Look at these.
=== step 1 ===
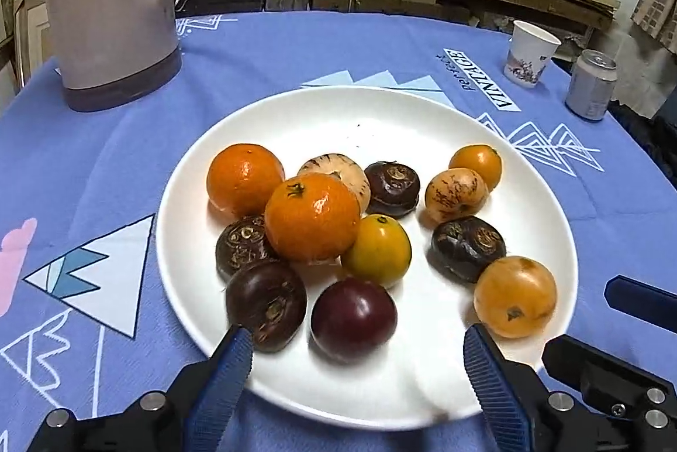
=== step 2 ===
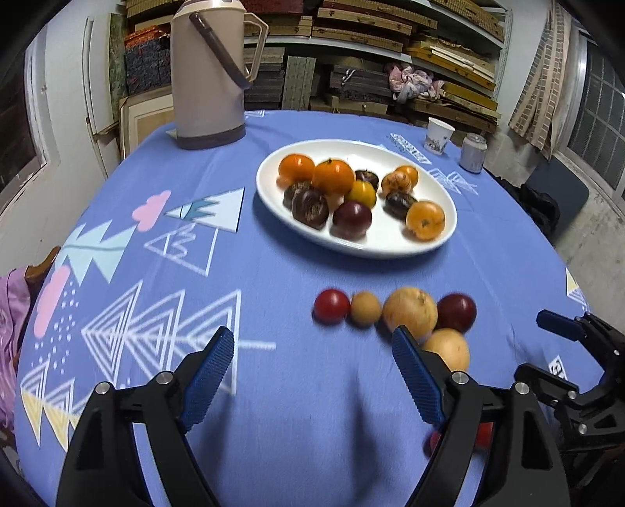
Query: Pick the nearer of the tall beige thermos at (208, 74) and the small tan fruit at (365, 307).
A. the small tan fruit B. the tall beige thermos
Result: A
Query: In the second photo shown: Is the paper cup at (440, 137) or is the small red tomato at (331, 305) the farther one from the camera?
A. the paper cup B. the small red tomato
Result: A
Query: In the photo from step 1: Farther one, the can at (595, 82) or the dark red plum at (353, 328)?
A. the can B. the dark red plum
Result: A
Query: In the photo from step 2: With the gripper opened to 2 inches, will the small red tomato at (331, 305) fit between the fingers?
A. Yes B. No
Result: A
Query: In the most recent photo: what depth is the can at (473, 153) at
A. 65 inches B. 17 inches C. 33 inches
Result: B
